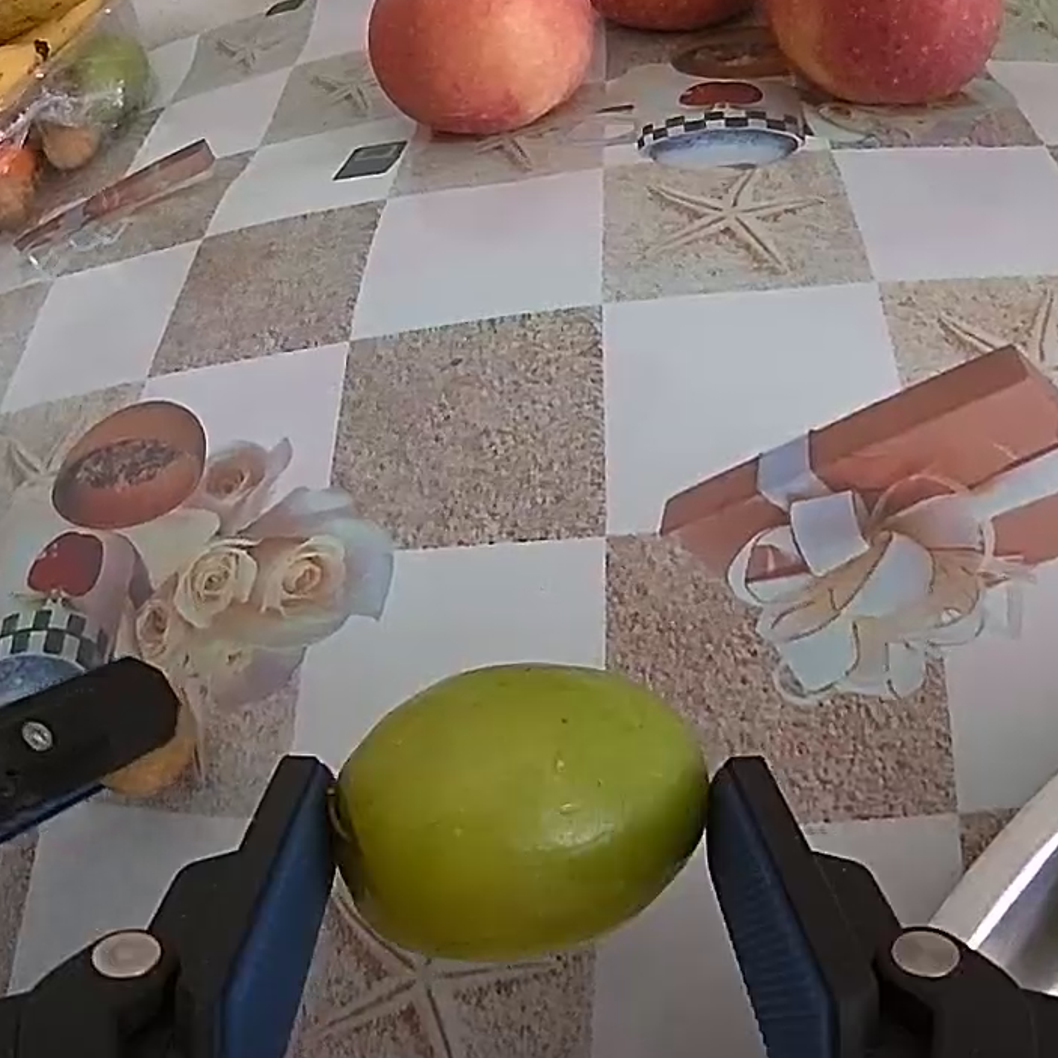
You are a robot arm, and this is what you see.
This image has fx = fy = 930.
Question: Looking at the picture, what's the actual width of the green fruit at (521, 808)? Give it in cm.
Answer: 4.7 cm

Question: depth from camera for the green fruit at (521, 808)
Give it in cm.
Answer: 10.5 cm

